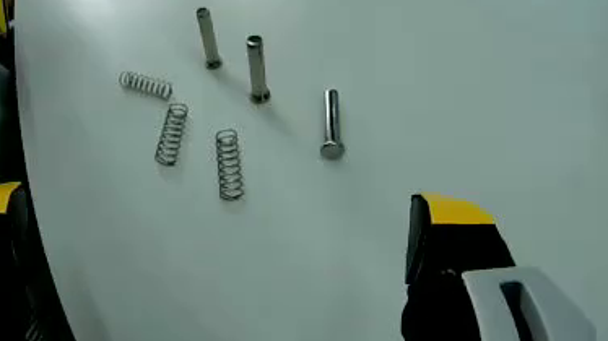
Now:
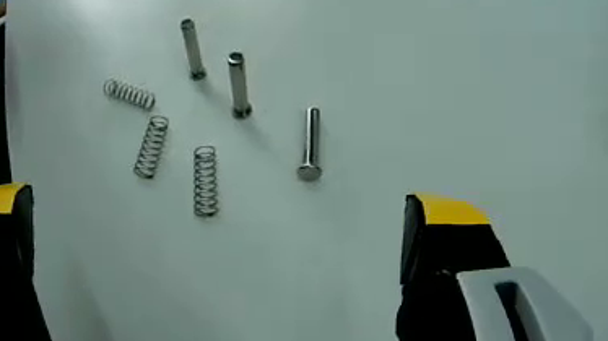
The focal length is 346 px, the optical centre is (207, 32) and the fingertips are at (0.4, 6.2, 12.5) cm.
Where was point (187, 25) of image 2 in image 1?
[203, 13]
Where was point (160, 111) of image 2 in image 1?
[177, 99]
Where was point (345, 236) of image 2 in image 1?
[370, 212]
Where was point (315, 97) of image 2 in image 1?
[331, 80]
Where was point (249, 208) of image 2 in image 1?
[272, 190]
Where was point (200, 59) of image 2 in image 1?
[216, 47]
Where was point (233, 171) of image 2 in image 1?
[254, 154]
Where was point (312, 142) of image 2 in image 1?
[333, 122]
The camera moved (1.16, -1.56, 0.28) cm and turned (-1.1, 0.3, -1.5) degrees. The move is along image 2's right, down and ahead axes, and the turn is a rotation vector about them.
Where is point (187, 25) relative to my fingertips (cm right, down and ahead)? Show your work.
Same point in image 1: (203, 13)
Lens distortion: small
Corrected for the turn = (203, 13) rotated by (1.1, -0.3, 1.5) degrees = (202, 6)
Disparity in y = 6 - 25 = -19 px
Pixels from centre = 6 - 32 = -26 px
Depth = (focal length * move down - pixels from centre * move ahead) / disparity = (346 * (-1.56) - (-26) * 0.28) / (-19) = (-539.76 - (-7.28)) / (-19) = -532.48 / (-19) = 28.0 cm
Right of the camera = (x - centre x) * depth / focal length = (187 - 207) * 28.0 / 346 = -1.6 cm
Down from the camera = (y - centre y) * depth / focal length = (25 - 32) * 28.0 / 346 = -0.6 cm
From the fingertips = (right, down, depth) - fingertips = (-1.6, -0.6, 28.0) - (0.4, 6.2, 12.5) = (-2.0, -6.8, 15.5) cm
Between the fingers? no
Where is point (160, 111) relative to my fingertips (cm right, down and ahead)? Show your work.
Same point in image 1: (177, 99)
Lens distortion: small
Corrected for the turn = (177, 99) rotated by (1.1, -0.3, 1.5) degrees = (174, 91)
Disparity in y = 91 - 111 = -20 px
Pixels from centre = 91 - 32 = 59 px
Depth = (focal length * move down - pixels from centre * move ahead) / disparity = (346 * (-1.56) - 59 * 0.28) / (-20) = (-539.76 - 16.52) / (-20) = -556.28 / (-20) = 27.8 cm
Right of the camera ~ -3.9 cm
Down from the camera ~ 6.5 cm
From the fingertips = (right, down, depth) - fingertips = (-3.9, 6.5, 27.8) - (0.4, 6.2, 12.5) = (-4.3, 0.3, 15.3) cm
Between the fingers? no
